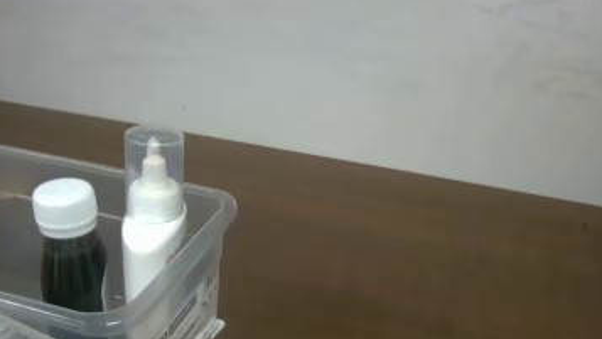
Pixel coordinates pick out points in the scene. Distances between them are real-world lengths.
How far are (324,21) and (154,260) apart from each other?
1.291ft

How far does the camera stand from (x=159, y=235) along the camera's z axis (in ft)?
0.931

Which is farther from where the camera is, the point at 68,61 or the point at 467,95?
the point at 68,61

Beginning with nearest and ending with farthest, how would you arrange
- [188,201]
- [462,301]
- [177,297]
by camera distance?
[177,297]
[188,201]
[462,301]

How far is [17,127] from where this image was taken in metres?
0.671

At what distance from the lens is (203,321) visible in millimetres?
312

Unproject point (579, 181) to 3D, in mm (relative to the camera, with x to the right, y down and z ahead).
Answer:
(300, 13, 585)

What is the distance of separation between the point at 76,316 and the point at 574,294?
0.376 m

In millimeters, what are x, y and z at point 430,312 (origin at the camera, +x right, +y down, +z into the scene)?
(96, 106, 395)

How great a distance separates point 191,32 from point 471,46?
31.2 cm

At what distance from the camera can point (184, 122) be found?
2.266ft

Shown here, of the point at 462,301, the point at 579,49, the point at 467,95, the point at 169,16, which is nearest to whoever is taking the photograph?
the point at 462,301

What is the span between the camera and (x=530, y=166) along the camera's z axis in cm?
59.4

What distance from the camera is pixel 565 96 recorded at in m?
0.560

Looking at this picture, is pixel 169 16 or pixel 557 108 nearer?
pixel 557 108

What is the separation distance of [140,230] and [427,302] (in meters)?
0.228

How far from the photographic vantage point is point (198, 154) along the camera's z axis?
0.634 meters

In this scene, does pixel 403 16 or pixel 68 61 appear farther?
pixel 68 61

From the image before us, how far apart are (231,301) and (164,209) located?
0.131 m

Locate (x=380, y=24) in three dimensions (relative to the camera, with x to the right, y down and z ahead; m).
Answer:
(0.083, -0.151, 0.586)

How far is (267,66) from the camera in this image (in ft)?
2.085

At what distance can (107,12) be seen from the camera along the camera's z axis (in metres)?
0.665

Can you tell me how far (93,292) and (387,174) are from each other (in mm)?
394
